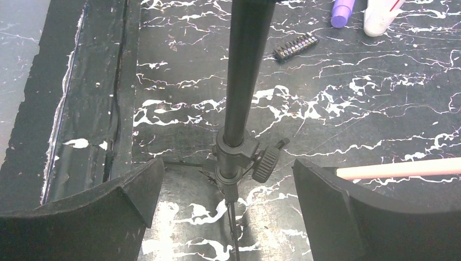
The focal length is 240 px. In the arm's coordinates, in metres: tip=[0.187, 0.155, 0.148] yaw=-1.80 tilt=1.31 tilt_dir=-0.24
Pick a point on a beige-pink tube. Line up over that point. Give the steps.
Beige-pink tube: pixel (444, 166)
Spot straight below the gripper: (221, 199)
Error right in the picture ≈ 0.181 m
Error up in the picture ≈ 0.008 m
Picture right, in the arm's axes = (cos(yaw), sin(yaw)) = (cos(-1.80), sin(-1.80)) = (-0.227, -0.974)
Picture up, in the arm's axes = (-sin(yaw), cos(yaw)) = (0.974, -0.227)
Move = error right · picture right + error up · picture up = 0.181 · (-0.227, -0.974) + 0.008 · (0.974, -0.227) = (-0.033, -0.178) m
Goal = tip + move = (0.187, 0.155) + (-0.033, -0.178) = (0.154, -0.023) m
Distance to move = √((-0.033)² + (-0.178)²) = 0.181 m
Lined up already (within 0.02 m)? 0.181 ≥ 0.02, so no
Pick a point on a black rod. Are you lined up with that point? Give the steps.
Black rod: pixel (255, 33)
Spot straight below the gripper: (221, 199)
Error right in the picture ≈ 0.006 m
Error up in the picture ≈ 0.027 m
Picture right, in the arm's axes = (cos(yaw), sin(yaw)) = (cos(-1.80), sin(-1.80)) = (-0.227, -0.974)
Picture up, in the arm's axes = (-sin(yaw), cos(yaw)) = (0.974, -0.227)
Move = error right · picture right + error up · picture up = 0.006 · (-0.227, -0.974) + 0.027 · (0.974, -0.227) = (0.025, -0.012) m
Goal = tip + move = (0.187, 0.155) + (0.025, -0.012) = (0.212, 0.143) m
Distance to move = √(0.025² + (-0.012)²) = 0.028 m
Lined up (within 0.02 m)? 0.028 ≥ 0.02, so no
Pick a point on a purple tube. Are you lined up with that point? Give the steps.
Purple tube: pixel (343, 11)
Spot straight below the gripper: (221, 199)
Error right in the picture ≈ 0.190 m
Error up in the picture ≈ 0.285 m
Picture right, in the arm's axes = (cos(yaw), sin(yaw)) = (cos(-1.80), sin(-1.80)) = (-0.227, -0.974)
Picture up, in the arm's axes = (-sin(yaw), cos(yaw)) = (0.974, -0.227)
Move = error right · picture right + error up · picture up = 0.190 · (-0.227, -0.974) + 0.285 · (0.974, -0.227) = (0.234, -0.250) m
Goal = tip + move = (0.187, 0.155) + (0.234, -0.250) = (0.421, -0.095) m
Distance to move = √(0.234² + (-0.250)²) = 0.342 m
Lined up (within 0.02 m)? 0.342 ≥ 0.02, so no
